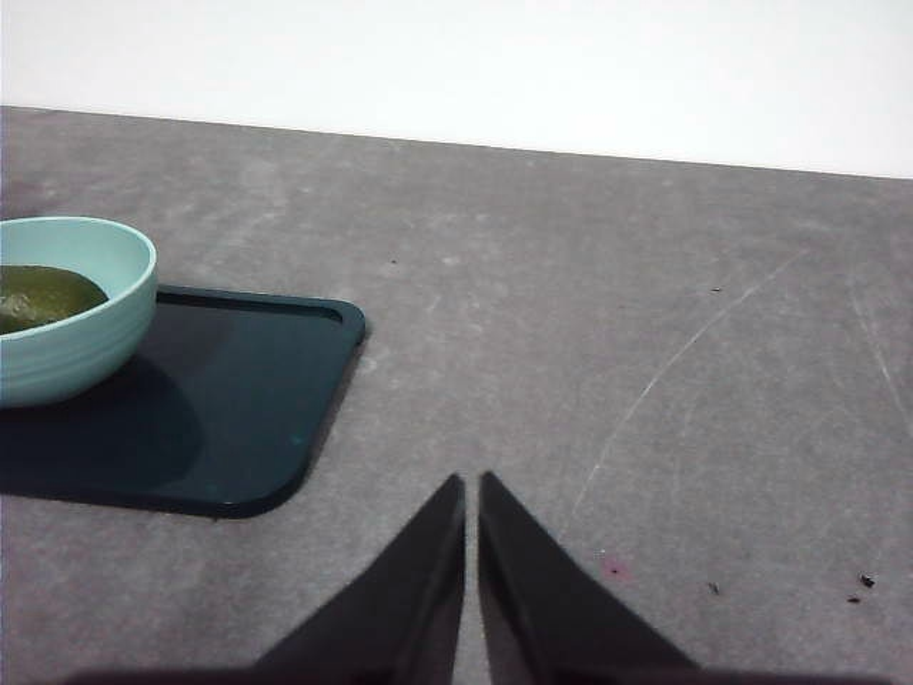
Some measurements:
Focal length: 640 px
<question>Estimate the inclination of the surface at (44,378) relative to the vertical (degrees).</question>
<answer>11</answer>
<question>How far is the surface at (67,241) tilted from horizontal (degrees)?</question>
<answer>73</answer>
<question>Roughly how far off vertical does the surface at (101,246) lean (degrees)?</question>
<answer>24</answer>
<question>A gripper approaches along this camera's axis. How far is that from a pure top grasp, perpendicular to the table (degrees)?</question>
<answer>56</answer>
